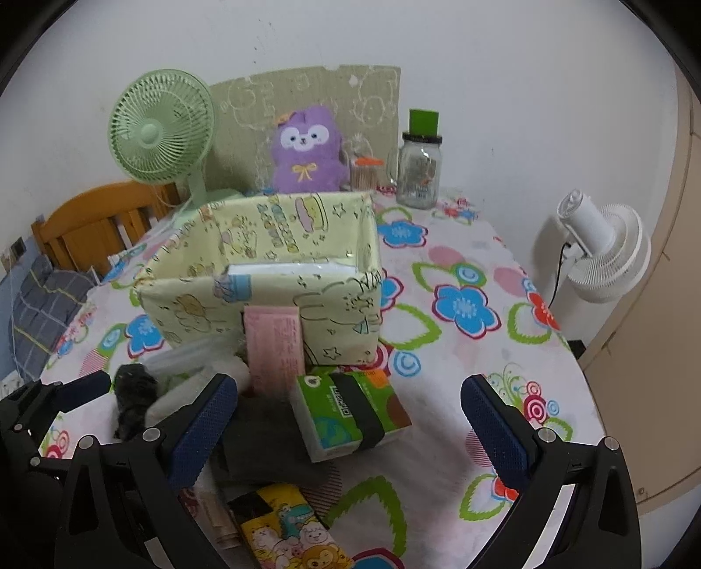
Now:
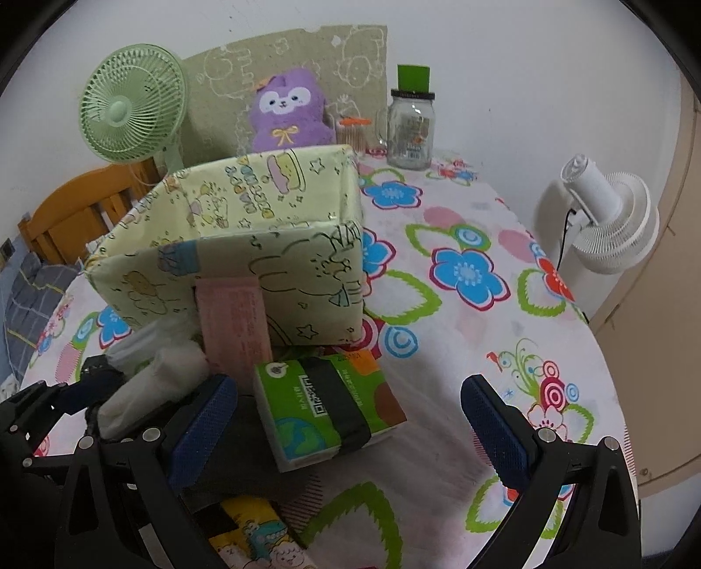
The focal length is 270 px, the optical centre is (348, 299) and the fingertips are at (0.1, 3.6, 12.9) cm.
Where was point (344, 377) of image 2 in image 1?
[364, 389]
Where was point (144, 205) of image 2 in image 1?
[183, 232]
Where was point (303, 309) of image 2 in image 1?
[331, 334]
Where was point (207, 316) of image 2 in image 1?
[253, 337]
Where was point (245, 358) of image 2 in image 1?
[283, 372]
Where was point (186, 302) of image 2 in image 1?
[232, 324]
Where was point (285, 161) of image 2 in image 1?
[311, 204]
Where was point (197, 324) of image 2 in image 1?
[241, 342]
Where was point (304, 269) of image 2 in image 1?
[337, 304]
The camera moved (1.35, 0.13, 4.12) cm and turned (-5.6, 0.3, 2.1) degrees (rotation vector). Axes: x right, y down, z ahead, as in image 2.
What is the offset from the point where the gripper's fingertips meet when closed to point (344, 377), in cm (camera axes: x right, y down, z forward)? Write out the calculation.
In image 1: (364, 389)
Lens distortion: small
Without the rotation = (364, 389) rotated by (5.6, -0.3, -2.1) degrees = (365, 360)
Disparity in x = 365 - 344 = 21 px
Pixels from centre = 365 - 348 = 17 px
Depth = (focal length * move right - pixels from centre * move ahead) / disparity = (270 * 1.35 - 17 * 4.12) / 21 = (364.5 - 70.04) / 21 = 294.46 / 21 = 14.0 cm
Right of the camera = (x - centre x) * depth / focal length = (344 - 348) * 14.0 / 270 = -0.2 cm
Down from the camera = (y - centre y) * depth / focal length = (377 - 299) * 14.0 / 270 = 4.0 cm
From the fingertips = (right, down, depth) - fingertips = (-0.2, 4.0, 14.0) - (0.1, 3.6, 12.9) = (-0.3, 0.4, 1.1) cm
Between the fingers? maybe
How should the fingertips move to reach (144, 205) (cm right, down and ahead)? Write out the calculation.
In image 1: (183, 232)
Lens distortion: too large to triangulate
Estimated depth ~ 18.2 cm
Right of the camera ~ -18.6 cm
Down from the camera ~ -8.6 cm
From the fingertips = (right, down, depth) - fingertips = (-18.6, -8.6, 18.2) - (0.1, 3.6, 12.9) = (-18.7, -12.2, 5.3) cm
Between the fingers? no
